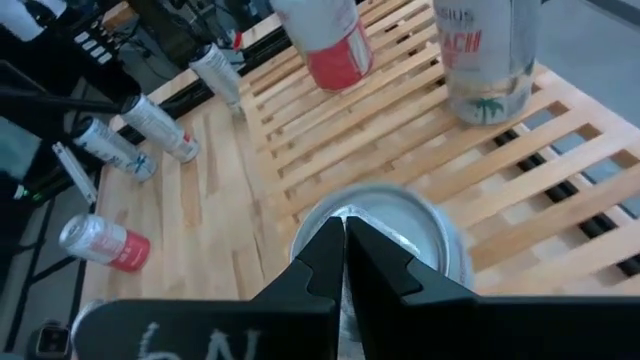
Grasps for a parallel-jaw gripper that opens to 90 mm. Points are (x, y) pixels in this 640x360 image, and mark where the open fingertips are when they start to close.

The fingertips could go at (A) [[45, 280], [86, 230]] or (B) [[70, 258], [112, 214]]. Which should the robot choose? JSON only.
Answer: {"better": "B", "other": "finger_hits_object"}

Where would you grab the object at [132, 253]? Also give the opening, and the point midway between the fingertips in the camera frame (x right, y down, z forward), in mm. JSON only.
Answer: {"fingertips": [[75, 264], [108, 212]], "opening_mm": 86, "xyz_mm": [-352, 94, 502]}

